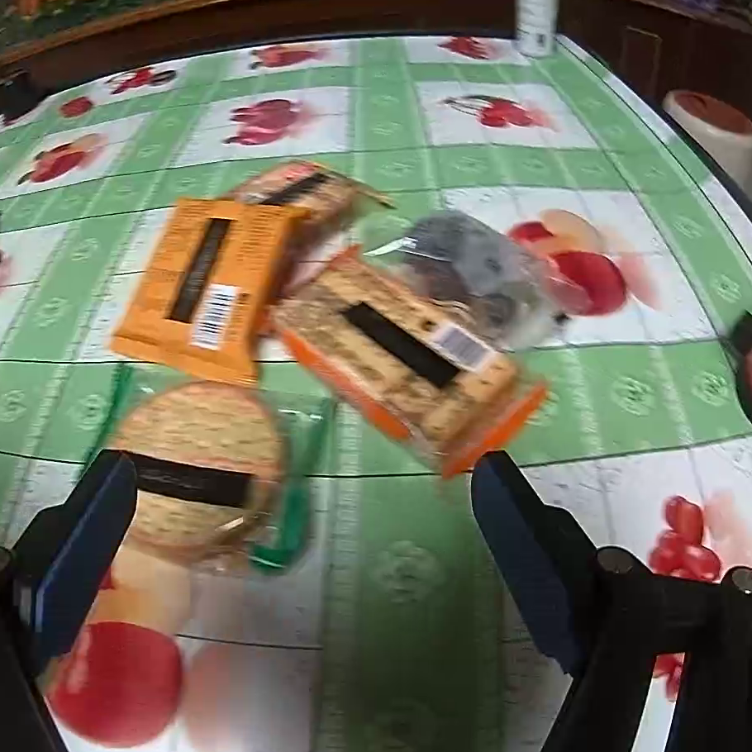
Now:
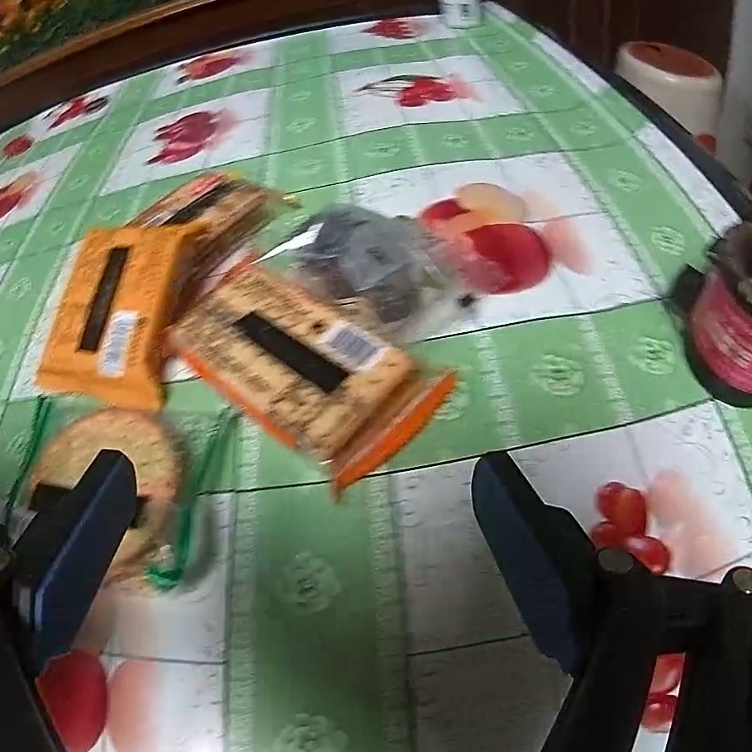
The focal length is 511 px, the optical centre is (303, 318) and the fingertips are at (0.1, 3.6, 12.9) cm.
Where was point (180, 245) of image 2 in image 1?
[285, 226]
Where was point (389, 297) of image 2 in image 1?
[497, 305]
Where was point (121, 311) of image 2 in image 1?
[219, 284]
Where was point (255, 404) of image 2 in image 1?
[368, 392]
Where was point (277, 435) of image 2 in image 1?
[383, 425]
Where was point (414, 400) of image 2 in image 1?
[513, 404]
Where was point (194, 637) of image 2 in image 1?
[286, 621]
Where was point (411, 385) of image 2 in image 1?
[512, 390]
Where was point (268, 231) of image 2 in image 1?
[363, 226]
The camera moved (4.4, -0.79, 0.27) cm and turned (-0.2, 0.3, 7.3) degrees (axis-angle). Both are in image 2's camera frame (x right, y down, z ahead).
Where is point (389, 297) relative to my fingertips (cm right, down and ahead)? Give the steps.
Same point in image 1: (497, 305)
Lens distortion: too large to triangulate
Depth by eye ≈ 20.0 cm
Right of the camera = (x - centre x) * depth / focal length = (389 - 303) * 20.0 / 511 = 3.4 cm
Down from the camera = (y - centre y) * depth / focal length = (297 - 318) * 20.0 / 511 = -0.8 cm
From the fingertips = (right, down, depth) - fingertips = (3.4, -0.8, 20.0) - (0.1, 3.6, 12.9) = (3.3, -4.4, 7.1) cm
Between the fingers? no
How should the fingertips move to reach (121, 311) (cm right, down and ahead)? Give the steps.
Same point in image 1: (219, 284)
Lens distortion: too large to triangulate
Depth by eye ≈ 22.8 cm
Right of the camera ≈ -8.5 cm
Down from the camera ≈ -0.3 cm
From the fingertips = (right, down, depth) - fingertips = (-8.5, -0.3, 22.8) - (0.1, 3.6, 12.9) = (-8.6, -3.9, 9.9) cm
Between the fingers? no
